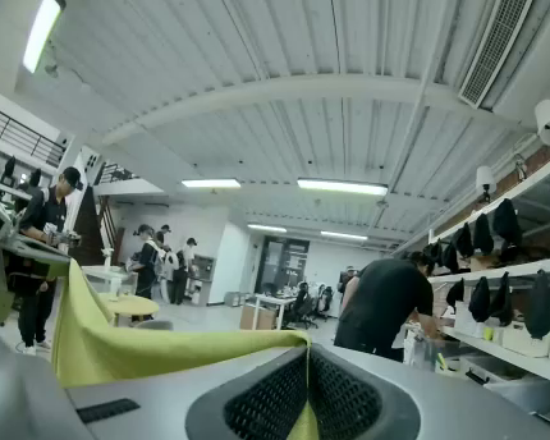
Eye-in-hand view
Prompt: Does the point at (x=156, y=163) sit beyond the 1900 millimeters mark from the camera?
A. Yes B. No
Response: A

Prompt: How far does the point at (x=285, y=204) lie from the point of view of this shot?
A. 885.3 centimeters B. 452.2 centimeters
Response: B

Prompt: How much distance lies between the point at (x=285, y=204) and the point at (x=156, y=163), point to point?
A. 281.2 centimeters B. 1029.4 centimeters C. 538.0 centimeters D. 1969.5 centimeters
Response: A

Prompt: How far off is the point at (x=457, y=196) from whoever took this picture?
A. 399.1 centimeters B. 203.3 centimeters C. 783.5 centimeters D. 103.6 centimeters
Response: B

